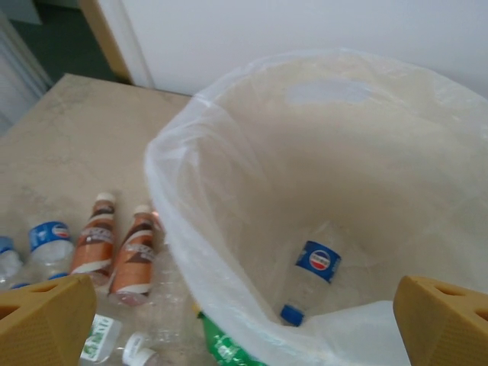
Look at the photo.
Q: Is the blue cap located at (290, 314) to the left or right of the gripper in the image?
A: Right.
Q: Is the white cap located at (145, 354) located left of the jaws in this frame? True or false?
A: True.
